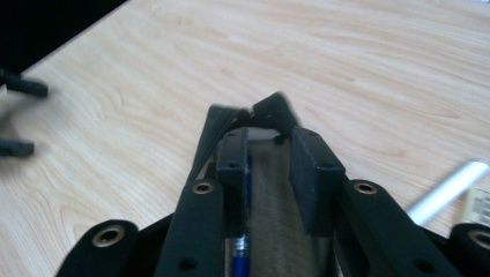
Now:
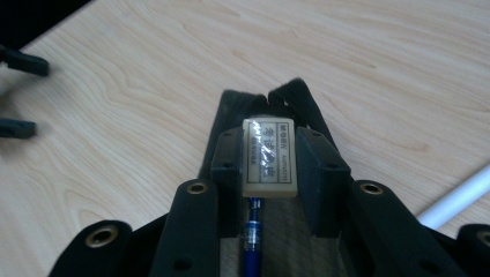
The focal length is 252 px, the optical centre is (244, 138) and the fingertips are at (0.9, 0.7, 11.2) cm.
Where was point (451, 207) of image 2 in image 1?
[429, 208]
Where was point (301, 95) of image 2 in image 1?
[283, 107]
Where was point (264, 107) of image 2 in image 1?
[248, 120]
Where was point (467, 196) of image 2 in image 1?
[443, 197]
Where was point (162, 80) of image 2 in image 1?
[155, 98]
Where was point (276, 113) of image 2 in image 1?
[261, 125]
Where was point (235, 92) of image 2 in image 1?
[221, 106]
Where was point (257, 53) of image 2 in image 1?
[244, 70]
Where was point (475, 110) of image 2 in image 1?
[446, 116]
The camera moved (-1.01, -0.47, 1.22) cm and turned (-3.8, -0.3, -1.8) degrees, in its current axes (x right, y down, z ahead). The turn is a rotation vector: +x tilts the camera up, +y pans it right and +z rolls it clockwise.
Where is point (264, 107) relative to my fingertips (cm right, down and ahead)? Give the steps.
Match in image 1: (248, 120)
Lens distortion: small
Corrected for the turn = (248, 120) rotated by (3.8, 0.3, 1.8) degrees = (250, 103)
Shift in x = 250 - 264 = -14 px
Pixels from centre = 250 - 244 = 6 px
Depth = (focal length * move right - pixels from centre * move ahead) / shift = (252 * (-1.01) - 6 * 1.22) / (-14) = (-254.52 - 7.32) / (-14) = -261.84 / (-14) = 18.7 cm
Right of the camera = (x - centre x) * depth / focal length = (264 - 244) * 18.7 / 252 = 1.5 cm
Down from the camera = (y - centre y) * depth / focal length = (107 - 138) * 18.7 / 252 = -2.3 cm
Offset = (right, down, depth) - fingertips = (1.5, -2.3, 18.7) - (0.9, 0.7, 11.2) = (0.6, -3.0, 7.5) cm
Is that point where the fingertips would close? no
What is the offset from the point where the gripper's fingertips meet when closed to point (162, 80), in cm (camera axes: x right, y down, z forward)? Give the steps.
Match in image 1: (155, 98)
Lens distortion: small
Corrected for the turn = (155, 98) rotated by (3.8, 0.3, 1.8) degrees = (157, 78)
Shift in x = 157 - 162 = -5 px, too small to triangulate
Estimated depth: about 28.7 cm
Right of the camera = (x - centre x) * depth / focal length = (162 - 244) * 28.7 / 252 = -9.3 cm
Down from the camera = (y - centre y) * depth / focal length = (80 - 138) * 28.7 / 252 = -6.6 cm
Offset = (right, down, depth) - fingertips = (-9.3, -6.6, 28.7) - (0.9, 0.7, 11.2) = (-10.2, -7.3, 17.5) cm
Is that point where the fingertips would close? no
